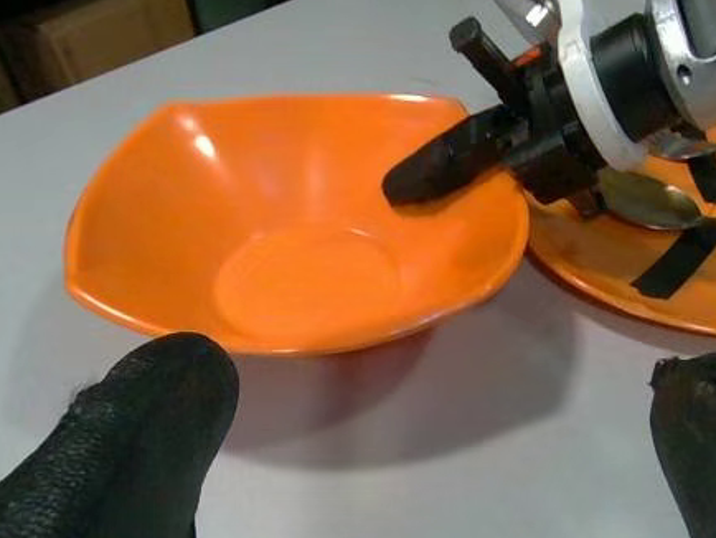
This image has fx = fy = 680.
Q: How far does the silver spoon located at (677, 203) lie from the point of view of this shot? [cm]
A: Close to 34.4 cm.
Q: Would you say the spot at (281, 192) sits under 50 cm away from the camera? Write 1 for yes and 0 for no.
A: 1
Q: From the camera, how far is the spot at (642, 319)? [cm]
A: I'd estimate 29.4 cm.
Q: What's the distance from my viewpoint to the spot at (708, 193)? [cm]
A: Somewhere near 35.1 cm.
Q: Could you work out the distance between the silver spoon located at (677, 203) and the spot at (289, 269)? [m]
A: About 0.203 m, straight-line.
